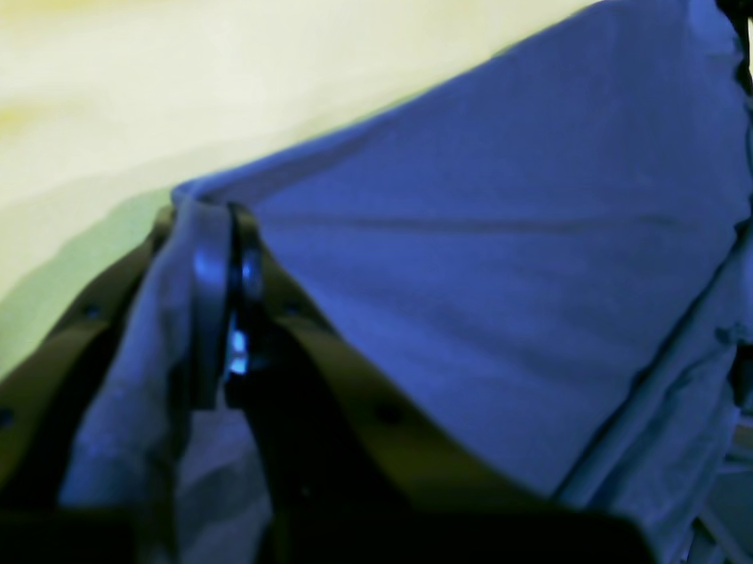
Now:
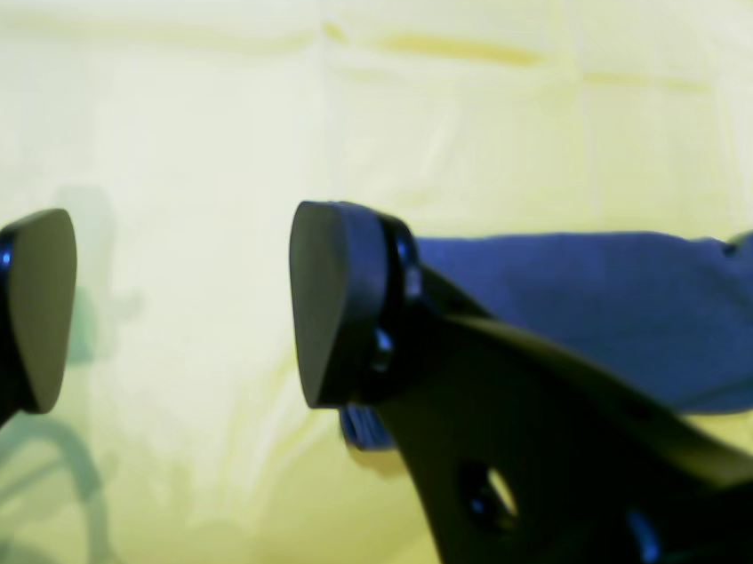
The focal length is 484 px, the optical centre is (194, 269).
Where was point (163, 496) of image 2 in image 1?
out of view
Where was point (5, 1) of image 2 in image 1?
out of view
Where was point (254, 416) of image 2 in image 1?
out of view
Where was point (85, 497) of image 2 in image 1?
out of view
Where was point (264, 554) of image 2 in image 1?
out of view
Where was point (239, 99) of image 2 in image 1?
out of view
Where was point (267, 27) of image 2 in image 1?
out of view
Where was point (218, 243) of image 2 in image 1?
out of view
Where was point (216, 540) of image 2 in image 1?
out of view
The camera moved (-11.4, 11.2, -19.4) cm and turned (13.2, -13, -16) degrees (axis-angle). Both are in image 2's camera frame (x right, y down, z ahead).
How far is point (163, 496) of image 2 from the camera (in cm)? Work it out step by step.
In image 1: out of view, so can't triangulate
Estimated depth ≈ 24.8 cm
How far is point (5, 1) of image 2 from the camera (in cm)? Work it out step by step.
In image 1: out of view, so can't triangulate
Estimated depth ≈ 25.1 cm
